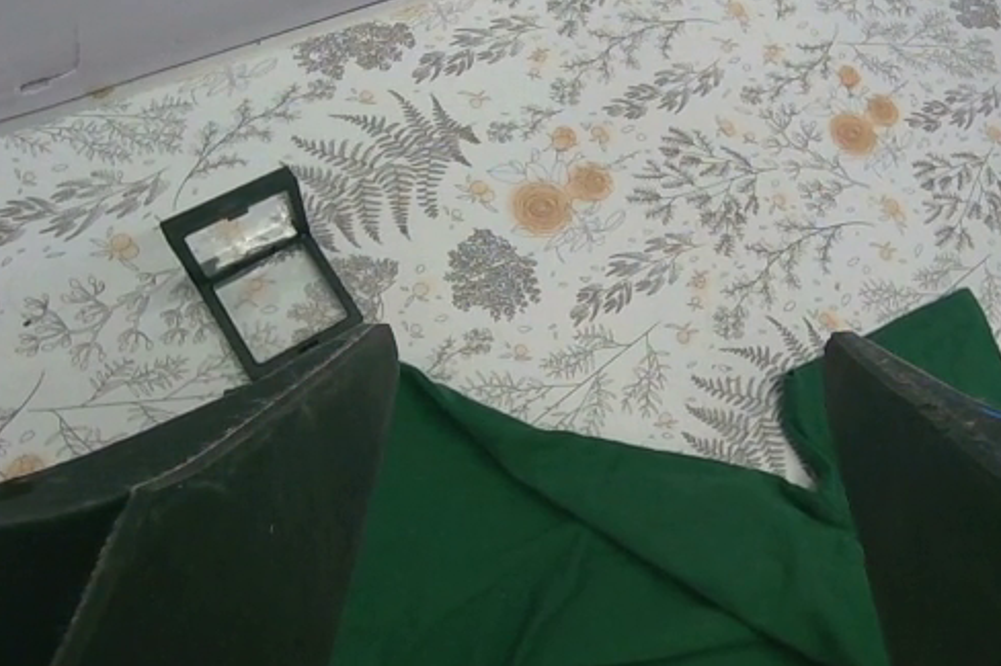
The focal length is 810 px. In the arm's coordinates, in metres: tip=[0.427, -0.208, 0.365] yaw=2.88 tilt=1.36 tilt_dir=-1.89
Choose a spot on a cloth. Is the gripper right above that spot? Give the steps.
Cloth: at (554, 580)
Where the gripper would land: (453, 552)
Error right in the image ≈ 0.055 m
Error up in the image ≈ -0.013 m
Image right, in the arm's axes = (cos(yaw), sin(yaw)) = (cos(2.88), sin(2.88)) = (-0.966, 0.259)
Image up, in the arm's axes = (-sin(yaw), cos(yaw)) = (-0.259, -0.966)
Move = error right × image right + error up × image up = 0.055 × (-0.966, 0.259) + (-0.013) × (-0.259, -0.966) = (-0.050, 0.027) m
Goal = tip + move = (0.427, -0.208) + (-0.050, 0.027) = (0.377, -0.181) m
Distance to move = √((-0.050)² + 0.027²) = 0.057 m
Lined up (within 0.02 m)? 0.057 ≥ 0.02, so no
